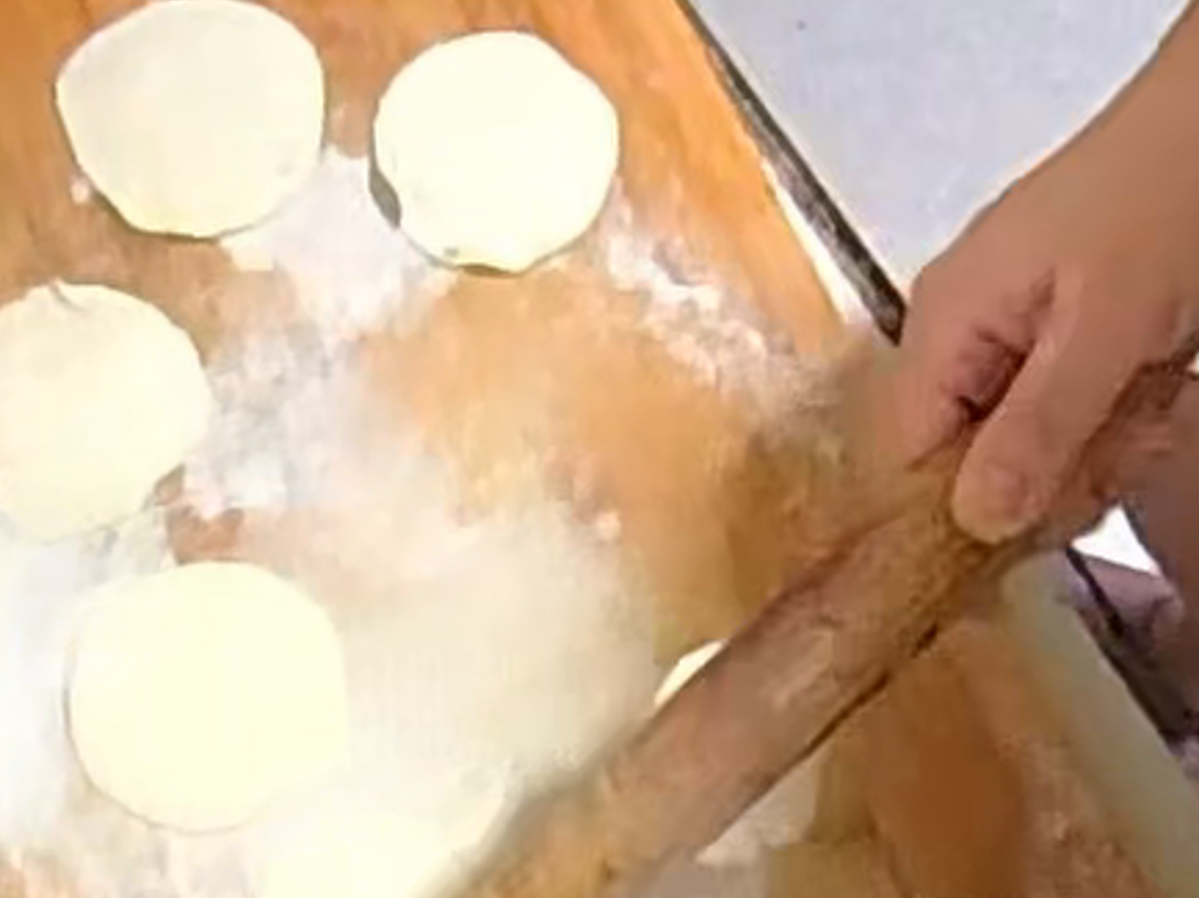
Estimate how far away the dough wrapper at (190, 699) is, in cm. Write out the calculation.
Edge pixels: (64, 697), (348, 697)
Physical size ≈ 7.1 cm
Size in the image = 348 - 64 = 284 px
Focal length ≈ 1970 px
Distance from the camera = focal length * physical size / size in the image = 1970 * 7.1 / 284 = 49.2 cm
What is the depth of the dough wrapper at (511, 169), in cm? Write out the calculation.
Edge pixels: (370, 154), (621, 154)
Physical size ≈ 6.6 cm
Size in the image = 621 - 370 = 251 px
Distance from the camera = focal length * physical size / size in the image = 1970 * 6.6 / 251 = 51.8 cm
